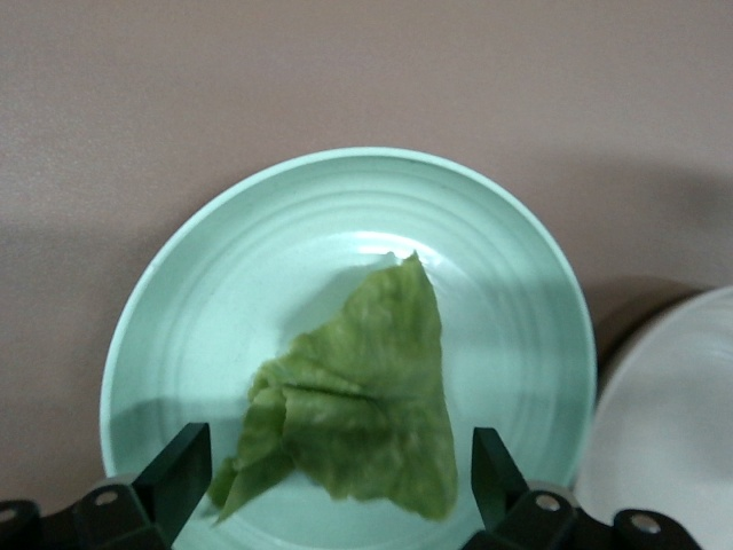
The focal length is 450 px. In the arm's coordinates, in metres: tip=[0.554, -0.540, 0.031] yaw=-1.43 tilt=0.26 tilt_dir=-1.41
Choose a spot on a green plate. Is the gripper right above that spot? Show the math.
Green plate: pixel (207, 298)
Spot straight below the gripper: (336, 434)
Gap right in the image ≈ -0.047 m
Gap up in the image ≈ 0.055 m
Image right, in the arm's axes = (cos(yaw), sin(yaw)) = (cos(-1.43), sin(-1.43)) = (0.140, -0.990)
Image up, in the arm's axes = (-sin(yaw), cos(yaw)) = (0.990, 0.140)
Move = gap right × image right + gap up × image up = -0.047 × (0.140, -0.990) + 0.055 × (0.990, 0.140) = (0.048, 0.054) m
Goal = tip + move = (0.554, -0.540) + (0.048, 0.054) = (0.602, -0.486) m
Distance to move = √(0.048² + 0.054²) = 0.072 m
Lined up (within 0.02 m)? 0.072 ≥ 0.02, so no
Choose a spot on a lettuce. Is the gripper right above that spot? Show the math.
Lettuce: pixel (356, 391)
Spot straight below the gripper: (336, 434)
Gap right in the image ≈ 0.008 m
Gap up in the image ≈ 0.017 m
Image right, in the arm's axes = (cos(yaw), sin(yaw)) = (cos(-1.43), sin(-1.43)) = (0.140, -0.990)
Image up, in the arm's axes = (-sin(yaw), cos(yaw)) = (0.990, 0.140)
Move = gap right × image right + gap up × image up = 0.008 × (0.140, -0.990) + 0.017 × (0.990, 0.140) = (0.018, -0.006) m
Goal = tip + move = (0.554, -0.540) + (0.018, -0.006) = (0.572, -0.546) m
Distance to move = √(0.018² + (-0.006)²) = 0.019 m
Lined up (within 0.02 m)? 0.019 < 0.02, so yes
